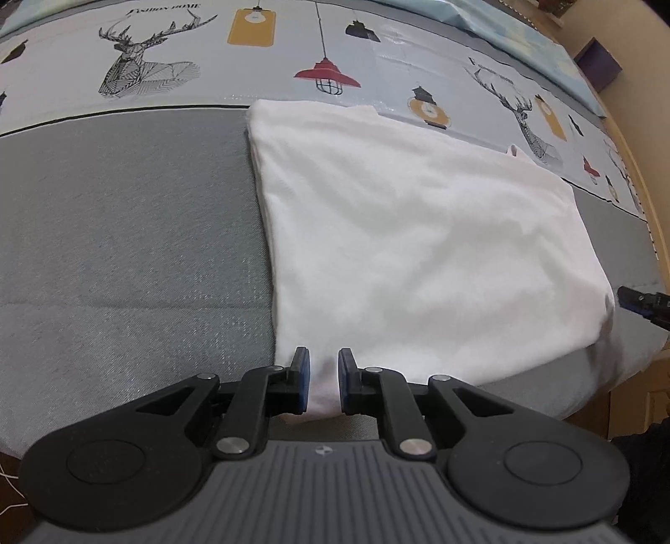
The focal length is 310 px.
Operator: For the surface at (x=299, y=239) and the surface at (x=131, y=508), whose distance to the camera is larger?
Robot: the surface at (x=299, y=239)
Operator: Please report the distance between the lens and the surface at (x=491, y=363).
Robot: about 22.1 centimeters
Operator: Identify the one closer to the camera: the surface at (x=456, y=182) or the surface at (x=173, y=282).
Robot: the surface at (x=173, y=282)
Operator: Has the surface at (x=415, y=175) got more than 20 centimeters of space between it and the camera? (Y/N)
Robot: Y
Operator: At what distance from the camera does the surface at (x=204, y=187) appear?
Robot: about 23.4 centimeters
